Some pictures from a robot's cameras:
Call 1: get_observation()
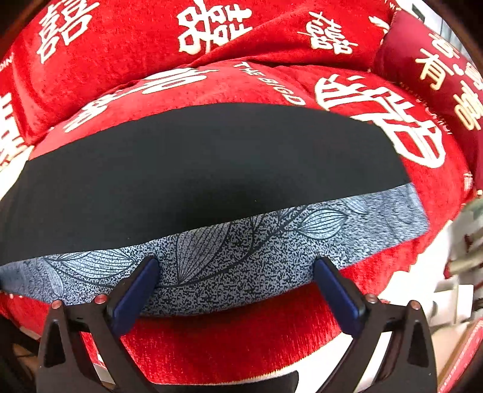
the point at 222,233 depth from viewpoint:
11.7 cm
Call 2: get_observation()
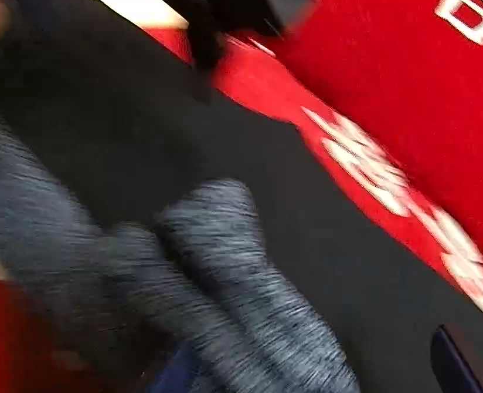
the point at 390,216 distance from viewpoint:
35.5 cm
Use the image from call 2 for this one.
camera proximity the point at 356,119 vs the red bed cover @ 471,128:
The red bed cover @ 471,128
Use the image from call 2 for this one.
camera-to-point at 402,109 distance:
46.2 cm
